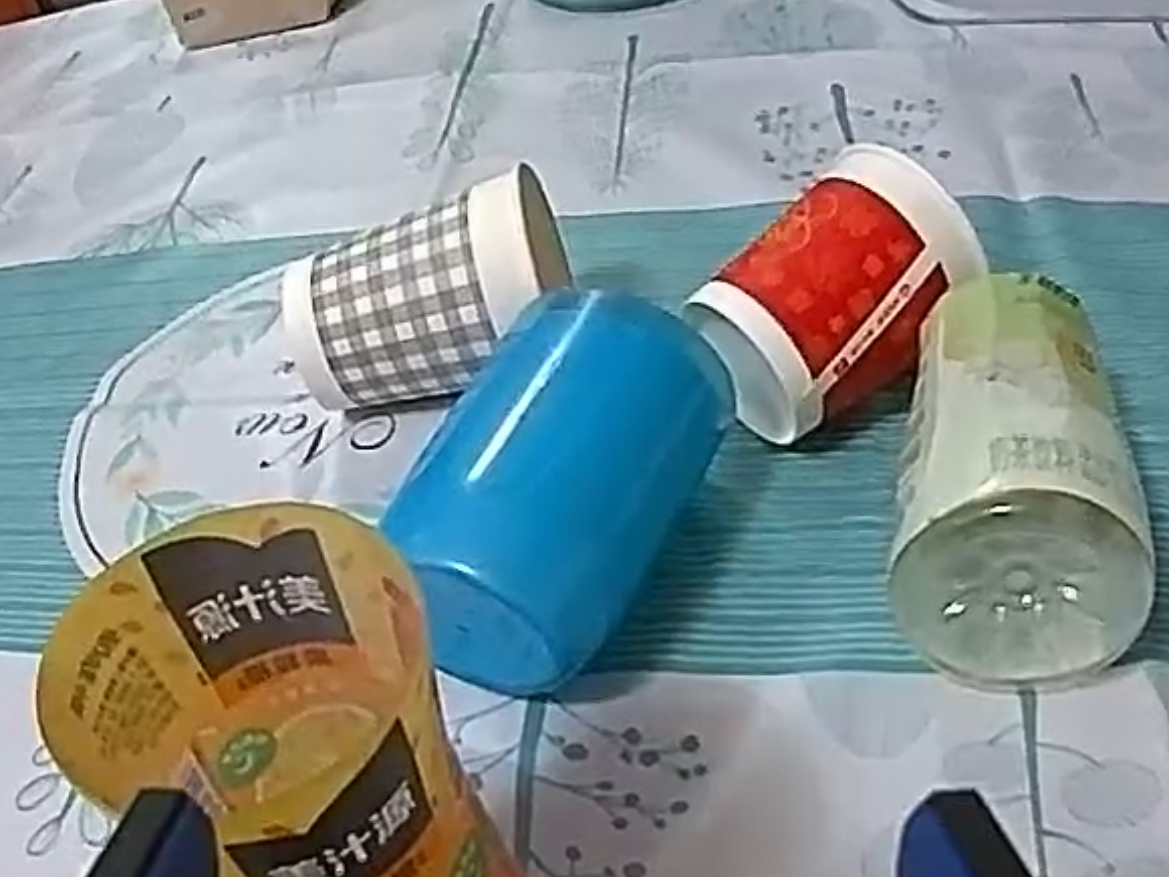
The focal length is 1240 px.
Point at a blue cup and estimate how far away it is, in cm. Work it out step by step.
Location: (557, 472)
Edge pixels: (442, 423), (658, 553)
Apparent size = √((658 − 442)² + (553 − 423)²) = 252 px
Actual size ≈ 6.5 cm
Depth = focal length × actual size / apparent size = 1240 × 6.5 / 252 = 32.0 cm
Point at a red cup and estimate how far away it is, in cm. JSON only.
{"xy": [815, 319], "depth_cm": 34.4}
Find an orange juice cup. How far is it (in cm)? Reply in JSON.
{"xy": [244, 664], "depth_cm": 21.0}
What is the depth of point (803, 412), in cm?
35.3
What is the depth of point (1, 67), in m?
0.78
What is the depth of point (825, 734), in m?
0.30
